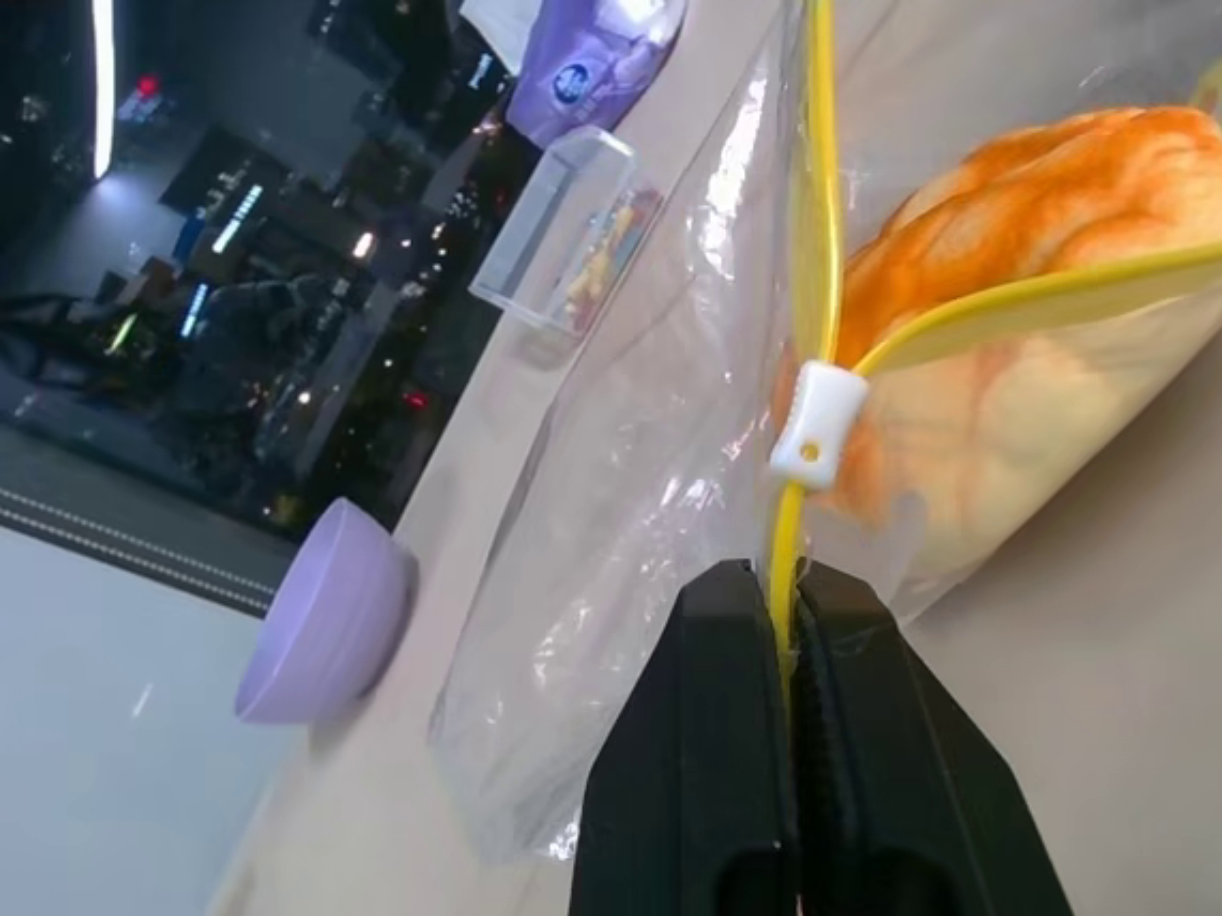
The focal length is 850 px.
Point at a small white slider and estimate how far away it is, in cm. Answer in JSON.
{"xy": [807, 422], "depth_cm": 8.1}
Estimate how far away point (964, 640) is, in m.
0.15
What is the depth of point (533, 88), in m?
0.62
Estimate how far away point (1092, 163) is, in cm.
13.8
